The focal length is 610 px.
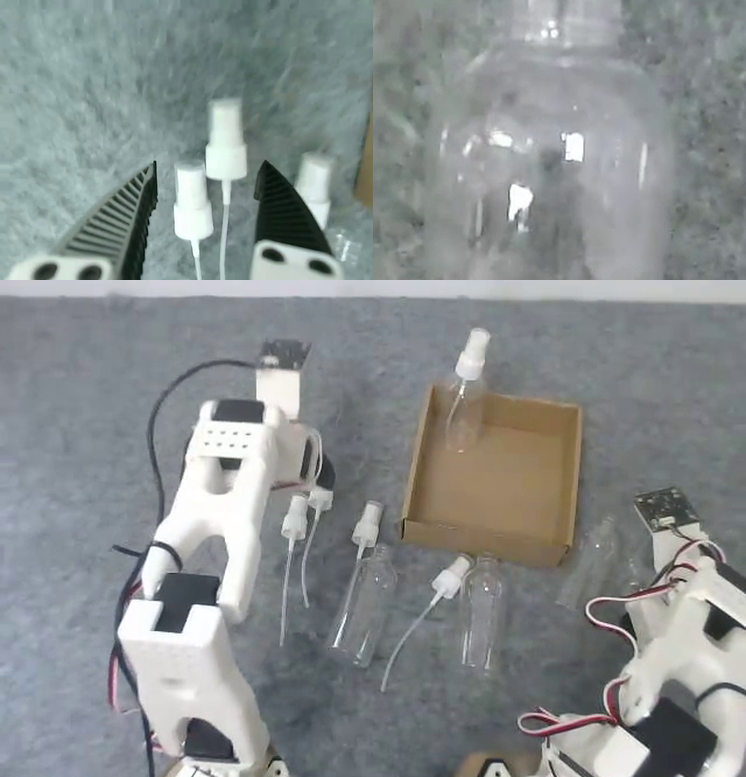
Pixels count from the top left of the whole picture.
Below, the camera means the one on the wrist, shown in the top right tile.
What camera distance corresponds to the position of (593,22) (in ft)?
0.377

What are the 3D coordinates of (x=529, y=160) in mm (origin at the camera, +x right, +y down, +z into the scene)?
(-6, 4, 117)

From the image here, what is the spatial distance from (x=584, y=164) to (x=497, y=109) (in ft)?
0.063

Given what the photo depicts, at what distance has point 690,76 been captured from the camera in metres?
0.124

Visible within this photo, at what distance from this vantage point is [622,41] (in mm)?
118

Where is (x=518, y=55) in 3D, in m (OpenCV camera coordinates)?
(-0.007, -0.015, 0.113)

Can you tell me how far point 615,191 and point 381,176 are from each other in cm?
4.7

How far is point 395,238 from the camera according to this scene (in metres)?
0.126

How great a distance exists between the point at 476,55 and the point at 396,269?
0.156 feet

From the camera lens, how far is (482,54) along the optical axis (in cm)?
11.7

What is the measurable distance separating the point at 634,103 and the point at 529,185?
2.5cm

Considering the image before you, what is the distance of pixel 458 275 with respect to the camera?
0.401ft

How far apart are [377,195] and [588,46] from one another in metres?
0.051

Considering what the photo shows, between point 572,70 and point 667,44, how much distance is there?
21 mm

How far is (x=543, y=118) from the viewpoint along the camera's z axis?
115 mm

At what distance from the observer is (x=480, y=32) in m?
0.118

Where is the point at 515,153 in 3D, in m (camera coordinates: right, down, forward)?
(-0.008, 0.003, 0.117)

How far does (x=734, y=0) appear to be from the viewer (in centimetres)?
12.1
